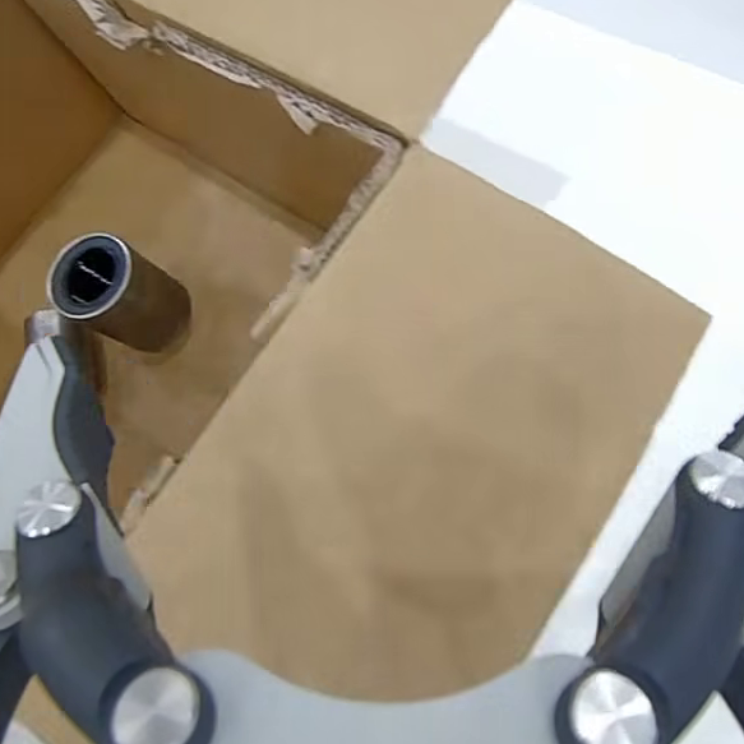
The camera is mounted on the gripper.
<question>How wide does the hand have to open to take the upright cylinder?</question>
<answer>4.8 centimeters</answer>
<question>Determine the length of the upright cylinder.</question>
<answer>8.1 centimeters</answer>
